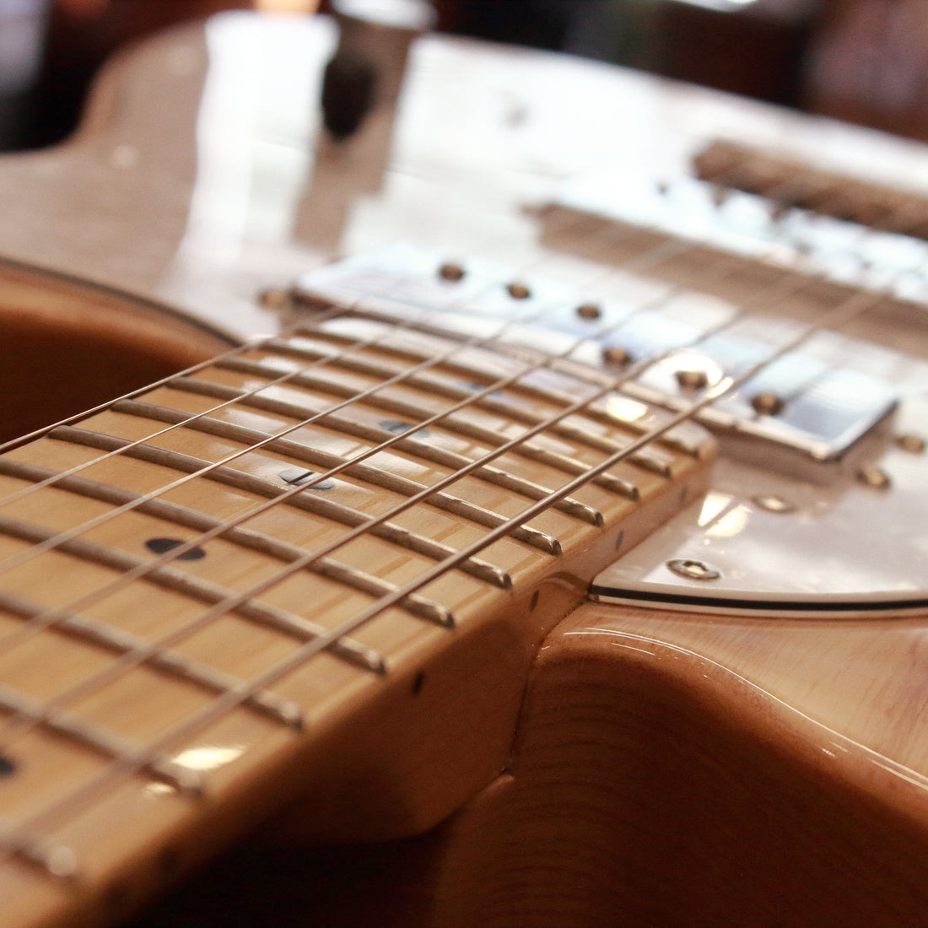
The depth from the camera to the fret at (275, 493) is 18.1 centimeters.
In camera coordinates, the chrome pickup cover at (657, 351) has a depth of 24.4 centimeters.
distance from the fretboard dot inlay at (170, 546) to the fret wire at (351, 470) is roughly 2.7 centimeters
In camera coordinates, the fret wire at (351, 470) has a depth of 18.9 centimeters.
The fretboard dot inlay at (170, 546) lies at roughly 16.9 centimeters from the camera.
